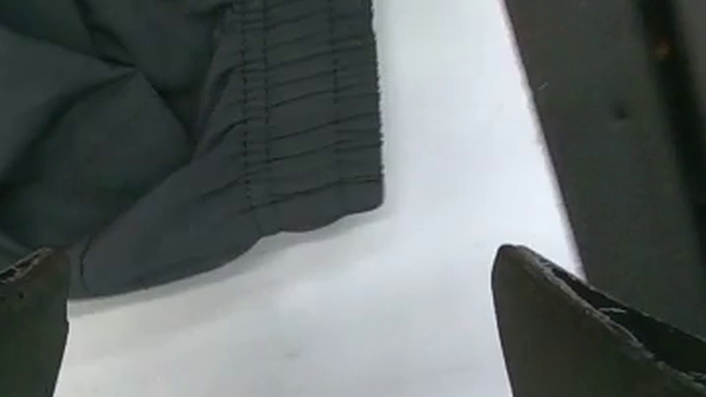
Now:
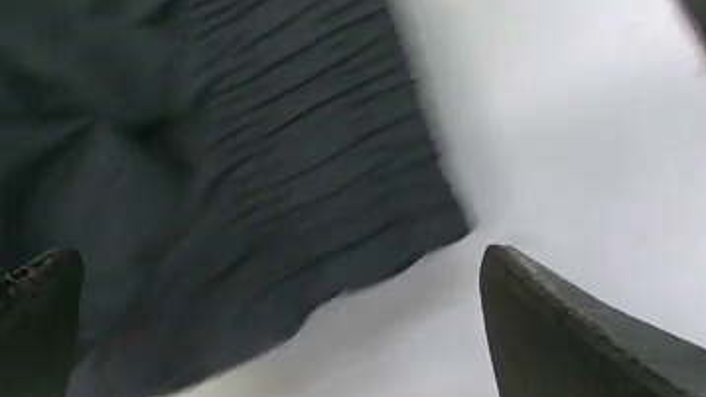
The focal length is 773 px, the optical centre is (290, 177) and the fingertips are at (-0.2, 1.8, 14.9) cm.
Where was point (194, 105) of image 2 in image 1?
[218, 78]
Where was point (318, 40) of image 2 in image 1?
[322, 53]
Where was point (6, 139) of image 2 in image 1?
[77, 65]
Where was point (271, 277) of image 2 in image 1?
[248, 202]
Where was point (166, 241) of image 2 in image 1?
[173, 164]
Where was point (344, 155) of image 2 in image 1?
[320, 129]
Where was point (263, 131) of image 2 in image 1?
[267, 103]
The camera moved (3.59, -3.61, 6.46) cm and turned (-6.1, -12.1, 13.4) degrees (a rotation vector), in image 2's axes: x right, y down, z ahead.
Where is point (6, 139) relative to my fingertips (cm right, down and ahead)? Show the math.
In image 1: (77, 65)
Lens distortion: small
With the camera's turn undone = (77, 65) rotated by (6.1, 12.1, -13.4) degrees = (213, 19)
Shift in x = 213 - 6 = 207 px
Pixels from centre = 213 - 290 = -77 px
Depth = (focal length × move right - pixels from centre × move ahead) / shift = (773 × 3.59 - (-77) × 6.46) / 207 = (2775.07 - (-497.42)) / 207 = 3272.49 / 207 = 15.8 cm
Right of the camera = (x - centre x) × depth / focal length = (6 - 290) × 15.8 / 773 = -5.8 cm
Down from the camera = (y - centre y) × depth / focal length = (139 - 177) × 15.8 / 773 = -0.8 cm
Offset = (right, down, depth) - fingertips = (-5.8, -0.8, 15.8) - (-0.2, 1.8, 14.9) = (-5.6, -2.6, 0.9) cm
Is that point where the fingertips would close? no
